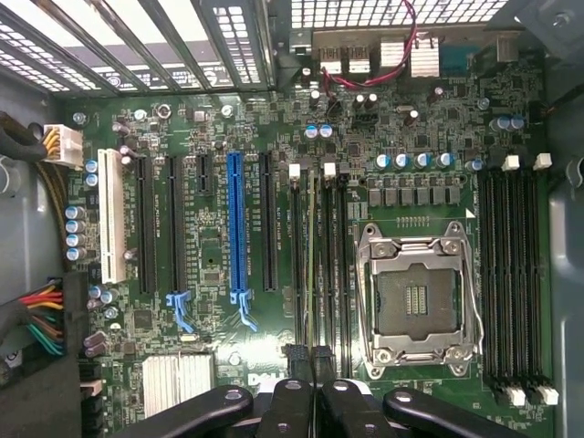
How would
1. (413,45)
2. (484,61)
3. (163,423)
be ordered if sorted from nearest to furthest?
1. (163,423)
2. (413,45)
3. (484,61)

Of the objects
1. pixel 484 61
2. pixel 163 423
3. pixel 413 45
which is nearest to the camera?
pixel 163 423

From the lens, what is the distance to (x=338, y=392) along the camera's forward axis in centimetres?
11.0

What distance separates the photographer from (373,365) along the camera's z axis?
0.239 metres

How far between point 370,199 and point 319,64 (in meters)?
0.094

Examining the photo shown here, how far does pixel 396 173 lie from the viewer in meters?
0.243

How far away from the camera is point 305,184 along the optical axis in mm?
242

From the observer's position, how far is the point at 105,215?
0.232 m

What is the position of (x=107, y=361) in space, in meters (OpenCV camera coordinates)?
(-0.127, 0.096, 0.246)

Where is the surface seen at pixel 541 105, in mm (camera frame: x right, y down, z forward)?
(170, -80, 241)

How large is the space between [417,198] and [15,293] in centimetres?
25.3

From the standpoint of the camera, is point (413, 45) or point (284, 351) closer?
point (413, 45)

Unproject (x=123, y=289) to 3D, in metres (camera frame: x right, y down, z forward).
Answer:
(-0.115, 0.046, 0.246)

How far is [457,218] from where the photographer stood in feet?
0.796

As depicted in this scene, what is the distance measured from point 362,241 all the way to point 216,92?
0.141 meters

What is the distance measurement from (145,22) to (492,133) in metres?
0.221

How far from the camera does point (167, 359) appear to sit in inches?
9.38

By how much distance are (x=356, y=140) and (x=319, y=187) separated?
0.041 meters

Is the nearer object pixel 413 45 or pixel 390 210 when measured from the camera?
pixel 413 45

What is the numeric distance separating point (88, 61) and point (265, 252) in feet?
0.494

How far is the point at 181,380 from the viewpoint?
0.236 m

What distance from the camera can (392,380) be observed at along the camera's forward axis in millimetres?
243
